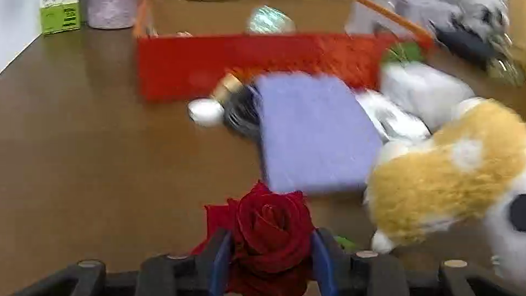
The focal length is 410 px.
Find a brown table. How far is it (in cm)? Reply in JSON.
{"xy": [31, 165], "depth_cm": 29.9}
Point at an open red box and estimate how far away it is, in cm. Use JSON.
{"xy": [266, 61], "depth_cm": 40.4}
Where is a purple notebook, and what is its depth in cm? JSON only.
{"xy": [312, 132], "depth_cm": 32.9}
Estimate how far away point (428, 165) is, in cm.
20.0
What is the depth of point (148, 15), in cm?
49.8
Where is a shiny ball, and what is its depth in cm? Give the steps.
Location: (270, 21)
Edge pixels: (249, 19), (291, 19)
Apparent size = 291 - 249 = 42 px
Actual size ≈ 5.5 cm
Depth = focal length × actual size / apparent size = 410 × 5.5 / 42 = 53.7 cm
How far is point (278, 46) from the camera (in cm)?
39.8
